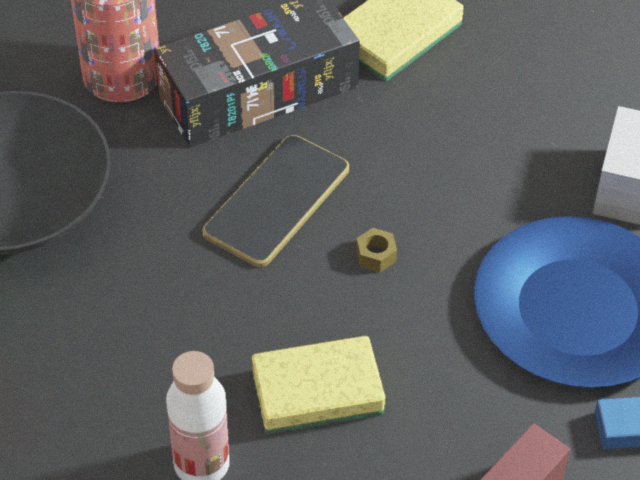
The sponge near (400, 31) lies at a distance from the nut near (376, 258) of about 0.27 m.
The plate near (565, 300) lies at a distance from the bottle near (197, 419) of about 0.36 m.
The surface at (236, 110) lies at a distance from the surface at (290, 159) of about 0.07 m.
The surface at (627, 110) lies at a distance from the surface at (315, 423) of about 0.41 m.
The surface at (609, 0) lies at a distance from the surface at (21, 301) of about 0.67 m.
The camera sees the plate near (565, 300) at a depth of 1.38 m.
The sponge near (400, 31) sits 1.55 m from the camera.
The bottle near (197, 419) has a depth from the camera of 1.19 m.
